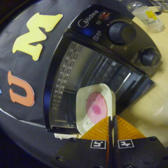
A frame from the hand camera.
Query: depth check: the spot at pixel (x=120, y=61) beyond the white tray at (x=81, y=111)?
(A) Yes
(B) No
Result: (B)
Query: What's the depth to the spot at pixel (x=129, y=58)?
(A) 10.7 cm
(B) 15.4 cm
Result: (A)
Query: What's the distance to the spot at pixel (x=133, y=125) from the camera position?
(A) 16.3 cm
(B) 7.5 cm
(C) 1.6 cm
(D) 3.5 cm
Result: (A)
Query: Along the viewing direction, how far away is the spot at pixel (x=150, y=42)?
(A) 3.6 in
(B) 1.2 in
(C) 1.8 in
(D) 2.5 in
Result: (A)
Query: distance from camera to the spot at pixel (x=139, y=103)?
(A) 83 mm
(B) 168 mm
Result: (B)
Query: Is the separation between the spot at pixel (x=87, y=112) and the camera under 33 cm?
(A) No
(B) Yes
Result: (B)
